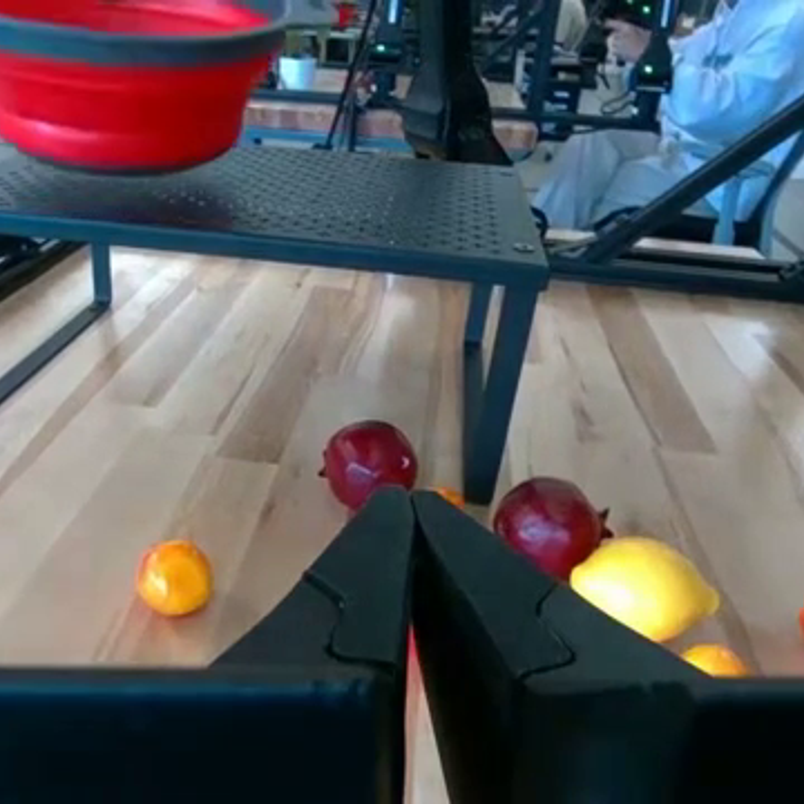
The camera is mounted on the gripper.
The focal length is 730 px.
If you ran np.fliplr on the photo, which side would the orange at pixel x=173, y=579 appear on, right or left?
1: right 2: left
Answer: 1
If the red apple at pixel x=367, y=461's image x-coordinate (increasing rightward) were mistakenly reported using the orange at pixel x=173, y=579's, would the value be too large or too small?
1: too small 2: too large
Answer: 1
